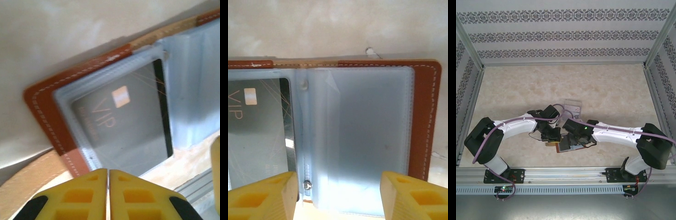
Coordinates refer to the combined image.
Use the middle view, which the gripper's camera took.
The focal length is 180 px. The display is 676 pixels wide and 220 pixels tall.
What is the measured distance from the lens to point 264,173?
125 mm

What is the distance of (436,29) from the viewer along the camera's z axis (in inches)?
4.17

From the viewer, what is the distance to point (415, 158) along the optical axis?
115 millimetres

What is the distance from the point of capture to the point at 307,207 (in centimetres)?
14.0

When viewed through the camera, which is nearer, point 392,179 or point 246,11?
point 392,179

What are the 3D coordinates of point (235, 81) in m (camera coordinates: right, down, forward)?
(-0.068, -0.019, 0.119)

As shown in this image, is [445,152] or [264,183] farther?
[445,152]

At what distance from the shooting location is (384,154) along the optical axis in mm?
111

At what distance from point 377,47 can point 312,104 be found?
0.053 meters

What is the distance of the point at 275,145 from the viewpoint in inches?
4.74

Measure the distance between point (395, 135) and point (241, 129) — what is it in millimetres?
102

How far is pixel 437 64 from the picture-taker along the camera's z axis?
0.108 m

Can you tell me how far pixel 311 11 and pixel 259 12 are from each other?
1.37 inches

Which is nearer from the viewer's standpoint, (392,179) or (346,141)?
(392,179)

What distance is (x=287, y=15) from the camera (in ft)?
0.379

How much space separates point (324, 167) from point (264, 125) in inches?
1.89

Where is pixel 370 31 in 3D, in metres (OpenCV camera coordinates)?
(0.020, -0.048, 0.111)
